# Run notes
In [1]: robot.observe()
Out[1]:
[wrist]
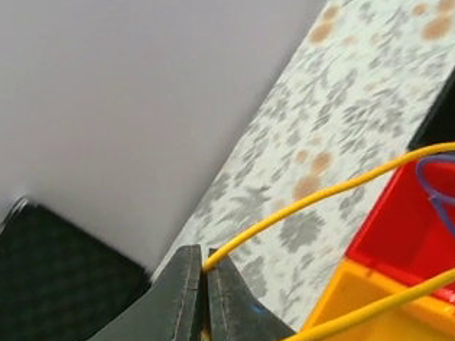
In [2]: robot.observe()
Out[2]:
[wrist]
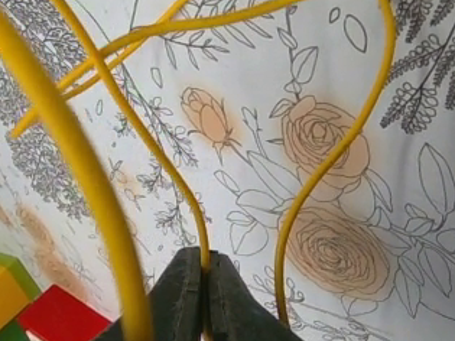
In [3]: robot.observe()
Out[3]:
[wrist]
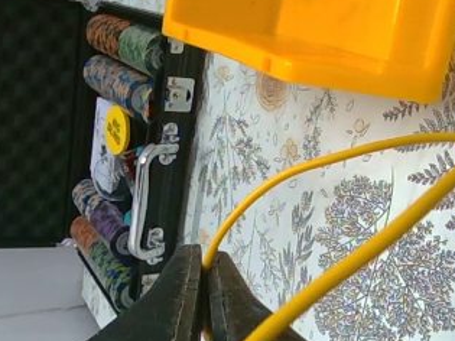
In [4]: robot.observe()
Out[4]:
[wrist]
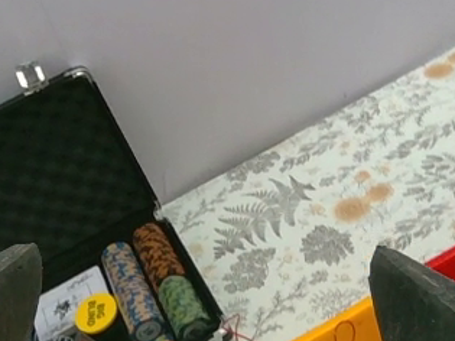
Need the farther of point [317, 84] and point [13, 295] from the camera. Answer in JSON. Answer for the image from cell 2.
{"result": "point [13, 295]"}
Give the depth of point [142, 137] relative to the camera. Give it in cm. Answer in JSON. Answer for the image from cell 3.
{"result_cm": 55.2}
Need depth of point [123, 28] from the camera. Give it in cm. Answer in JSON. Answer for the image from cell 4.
{"result_cm": 64.0}
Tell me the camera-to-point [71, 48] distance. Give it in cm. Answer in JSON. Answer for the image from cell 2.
{"result_cm": 19.4}
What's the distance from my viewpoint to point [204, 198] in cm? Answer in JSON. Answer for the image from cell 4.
{"result_cm": 76.6}
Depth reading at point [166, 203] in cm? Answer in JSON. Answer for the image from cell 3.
{"result_cm": 49.6}
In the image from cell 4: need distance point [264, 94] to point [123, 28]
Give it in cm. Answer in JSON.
{"result_cm": 21.8}
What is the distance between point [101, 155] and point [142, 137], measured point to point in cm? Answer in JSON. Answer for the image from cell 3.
{"result_cm": 9.2}
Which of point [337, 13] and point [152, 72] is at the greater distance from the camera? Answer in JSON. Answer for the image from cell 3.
{"result": "point [152, 72]"}
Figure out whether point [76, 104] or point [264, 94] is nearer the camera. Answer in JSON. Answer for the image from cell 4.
{"result": "point [76, 104]"}
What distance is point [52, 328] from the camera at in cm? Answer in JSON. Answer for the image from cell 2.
{"result_cm": 33.6}
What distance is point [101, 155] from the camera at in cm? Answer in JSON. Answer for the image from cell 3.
{"result_cm": 62.3}
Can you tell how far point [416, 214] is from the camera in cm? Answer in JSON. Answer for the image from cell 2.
{"result_cm": 14.7}
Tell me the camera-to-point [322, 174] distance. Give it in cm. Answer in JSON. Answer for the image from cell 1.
{"result_cm": 71.8}
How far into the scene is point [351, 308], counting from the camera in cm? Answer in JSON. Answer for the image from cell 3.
{"result_cm": 33.0}
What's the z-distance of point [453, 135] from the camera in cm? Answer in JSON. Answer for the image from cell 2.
{"result_cm": 12.7}
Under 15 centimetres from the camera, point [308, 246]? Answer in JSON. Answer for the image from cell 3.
{"result": false}
